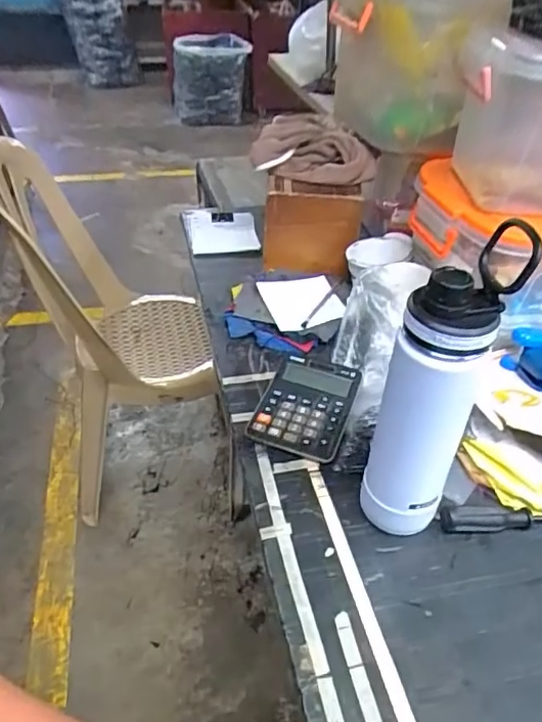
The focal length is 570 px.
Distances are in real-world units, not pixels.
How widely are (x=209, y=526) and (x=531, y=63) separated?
122.1 centimetres

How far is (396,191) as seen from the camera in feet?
3.341

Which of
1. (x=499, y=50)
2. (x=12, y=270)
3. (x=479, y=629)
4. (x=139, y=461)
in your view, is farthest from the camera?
(x=12, y=270)

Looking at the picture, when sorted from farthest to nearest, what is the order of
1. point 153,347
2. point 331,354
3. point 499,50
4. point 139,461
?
point 139,461 > point 153,347 > point 331,354 > point 499,50

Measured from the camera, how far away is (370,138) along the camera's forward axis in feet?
2.700

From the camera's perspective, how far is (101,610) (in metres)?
1.264

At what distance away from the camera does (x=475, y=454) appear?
24.51 inches

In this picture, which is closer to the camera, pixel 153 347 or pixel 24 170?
pixel 24 170

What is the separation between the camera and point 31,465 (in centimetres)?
165.6

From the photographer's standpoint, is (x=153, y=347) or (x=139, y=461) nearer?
(x=153, y=347)

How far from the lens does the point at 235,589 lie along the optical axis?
4.286ft

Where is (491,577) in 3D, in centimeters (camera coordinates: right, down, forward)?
(20.1, 19.7, 52.1)

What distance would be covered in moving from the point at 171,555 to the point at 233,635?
9.93 inches

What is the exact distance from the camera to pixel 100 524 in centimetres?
145.8

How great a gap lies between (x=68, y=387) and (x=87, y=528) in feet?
2.202

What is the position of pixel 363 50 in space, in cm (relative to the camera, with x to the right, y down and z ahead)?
(12.6, -42.3, 77.8)

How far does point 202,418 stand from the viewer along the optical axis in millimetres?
1761

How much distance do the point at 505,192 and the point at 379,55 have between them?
285 mm

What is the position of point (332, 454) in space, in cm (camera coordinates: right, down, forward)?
(6.7, 10.2, 61.9)

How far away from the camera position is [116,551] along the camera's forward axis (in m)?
1.394

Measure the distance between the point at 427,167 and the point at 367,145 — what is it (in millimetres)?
103

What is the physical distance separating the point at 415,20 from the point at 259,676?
116.9 centimetres

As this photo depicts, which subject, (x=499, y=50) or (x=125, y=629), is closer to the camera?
(x=499, y=50)
